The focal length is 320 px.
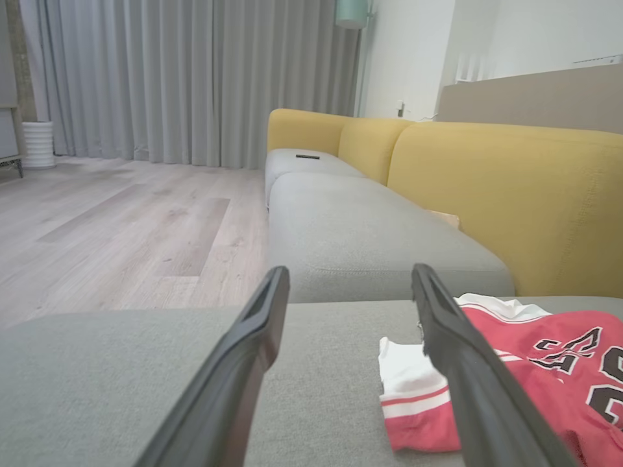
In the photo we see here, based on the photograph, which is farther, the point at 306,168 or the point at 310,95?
the point at 310,95

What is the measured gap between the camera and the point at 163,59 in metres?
3.29

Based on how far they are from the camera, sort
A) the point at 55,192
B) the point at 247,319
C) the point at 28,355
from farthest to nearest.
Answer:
1. the point at 55,192
2. the point at 28,355
3. the point at 247,319

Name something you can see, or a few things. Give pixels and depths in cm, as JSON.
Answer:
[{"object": "garment", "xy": [536, 331], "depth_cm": 33.1}, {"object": "yellow backrest", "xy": [530, 195], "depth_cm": 74.4}]

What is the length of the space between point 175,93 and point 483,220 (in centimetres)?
341.3

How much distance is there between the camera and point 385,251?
0.71 metres

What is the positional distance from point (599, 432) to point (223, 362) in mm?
281

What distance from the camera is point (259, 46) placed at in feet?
11.02

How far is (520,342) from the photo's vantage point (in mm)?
331

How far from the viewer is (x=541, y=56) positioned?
54.80 inches

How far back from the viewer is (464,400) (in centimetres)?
6.2

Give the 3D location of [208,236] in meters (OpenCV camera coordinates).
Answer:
(-0.514, 0.017, 1.670)

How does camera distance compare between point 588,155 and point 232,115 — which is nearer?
point 588,155

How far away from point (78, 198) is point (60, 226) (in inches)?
22.05

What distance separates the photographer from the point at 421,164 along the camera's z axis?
1.34 m

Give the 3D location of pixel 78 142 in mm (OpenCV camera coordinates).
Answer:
(-2356, -923, 3452)

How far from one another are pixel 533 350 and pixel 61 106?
424.3 cm

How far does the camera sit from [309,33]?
132.84 inches
